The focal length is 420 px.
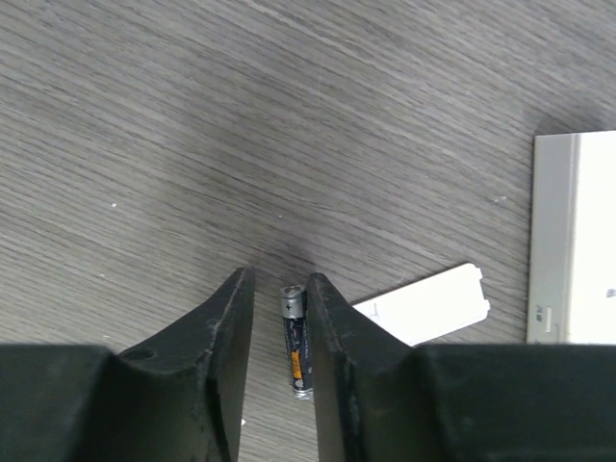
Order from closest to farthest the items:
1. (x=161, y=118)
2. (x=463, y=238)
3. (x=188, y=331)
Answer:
(x=188, y=331)
(x=161, y=118)
(x=463, y=238)

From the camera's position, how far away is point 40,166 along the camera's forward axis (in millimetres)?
136

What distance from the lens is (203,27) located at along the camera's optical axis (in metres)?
0.135

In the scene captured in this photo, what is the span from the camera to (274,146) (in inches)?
5.69

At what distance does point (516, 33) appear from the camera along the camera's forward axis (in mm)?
148

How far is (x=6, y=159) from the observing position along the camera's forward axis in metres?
0.134

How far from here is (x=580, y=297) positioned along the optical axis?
143 millimetres

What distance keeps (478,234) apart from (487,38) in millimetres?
70

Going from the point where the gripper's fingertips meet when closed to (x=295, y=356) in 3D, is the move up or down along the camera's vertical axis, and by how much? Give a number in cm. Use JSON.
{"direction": "down", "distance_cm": 2.9}

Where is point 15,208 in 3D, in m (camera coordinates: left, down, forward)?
(0.100, -0.008, 0.137)

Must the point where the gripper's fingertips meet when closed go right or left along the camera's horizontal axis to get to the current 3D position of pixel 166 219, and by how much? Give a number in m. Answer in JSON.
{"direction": "left", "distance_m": 0.039}

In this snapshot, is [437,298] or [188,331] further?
[437,298]

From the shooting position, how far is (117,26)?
131 mm

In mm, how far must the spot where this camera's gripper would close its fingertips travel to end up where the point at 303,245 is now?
15

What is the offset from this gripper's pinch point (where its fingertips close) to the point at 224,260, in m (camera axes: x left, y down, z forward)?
(0.020, -0.007, 0.000)

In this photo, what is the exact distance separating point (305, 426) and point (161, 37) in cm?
15.3

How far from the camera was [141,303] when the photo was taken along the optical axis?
14.8 centimetres

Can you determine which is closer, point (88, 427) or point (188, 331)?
point (88, 427)

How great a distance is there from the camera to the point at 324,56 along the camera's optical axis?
0.463 ft

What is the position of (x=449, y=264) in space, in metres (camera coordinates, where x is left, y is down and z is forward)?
(-0.053, 0.013, 0.161)

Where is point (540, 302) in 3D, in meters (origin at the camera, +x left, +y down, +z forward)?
(-0.087, 0.027, 0.159)

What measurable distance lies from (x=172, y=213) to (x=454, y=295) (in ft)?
0.358

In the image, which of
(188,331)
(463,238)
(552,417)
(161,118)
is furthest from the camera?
(463,238)

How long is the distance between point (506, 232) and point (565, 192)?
0.026 meters

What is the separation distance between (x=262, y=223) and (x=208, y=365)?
0.277ft

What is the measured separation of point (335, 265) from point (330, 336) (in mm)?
69

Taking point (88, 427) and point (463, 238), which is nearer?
point (88, 427)
